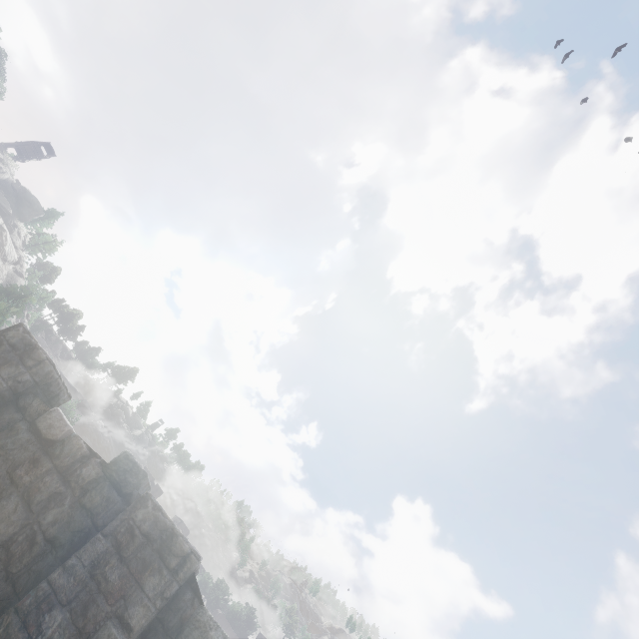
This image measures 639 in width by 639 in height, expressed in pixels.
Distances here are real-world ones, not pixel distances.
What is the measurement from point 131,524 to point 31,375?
10.6 feet

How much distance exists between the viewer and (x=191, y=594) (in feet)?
14.9

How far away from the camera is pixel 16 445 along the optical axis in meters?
5.15

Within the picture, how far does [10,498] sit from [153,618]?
2749mm

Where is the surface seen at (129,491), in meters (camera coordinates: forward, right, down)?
(5.11, -3.04, 2.75)

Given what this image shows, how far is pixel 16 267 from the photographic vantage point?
191 feet

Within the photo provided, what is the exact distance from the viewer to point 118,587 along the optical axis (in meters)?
4.10

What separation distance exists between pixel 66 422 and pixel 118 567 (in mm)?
2598

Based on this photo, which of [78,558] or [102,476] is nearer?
[78,558]

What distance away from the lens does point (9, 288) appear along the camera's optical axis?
43.3 metres

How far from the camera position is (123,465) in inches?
209

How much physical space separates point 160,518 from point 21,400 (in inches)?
133

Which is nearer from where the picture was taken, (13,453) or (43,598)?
(43,598)

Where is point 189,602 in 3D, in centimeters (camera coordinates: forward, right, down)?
(446, -182, 396)

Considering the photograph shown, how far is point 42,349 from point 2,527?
9.36 feet

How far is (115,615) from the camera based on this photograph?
393 cm

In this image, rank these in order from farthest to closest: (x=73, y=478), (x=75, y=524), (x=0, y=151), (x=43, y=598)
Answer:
(x=0, y=151) → (x=73, y=478) → (x=75, y=524) → (x=43, y=598)

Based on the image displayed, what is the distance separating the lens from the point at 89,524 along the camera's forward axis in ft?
15.5

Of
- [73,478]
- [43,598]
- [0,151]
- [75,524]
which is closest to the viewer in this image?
[43,598]

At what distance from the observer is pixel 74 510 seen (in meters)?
4.80

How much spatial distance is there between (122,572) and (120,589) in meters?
0.18

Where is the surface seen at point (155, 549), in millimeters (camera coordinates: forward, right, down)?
(4441, -2283, 3199)
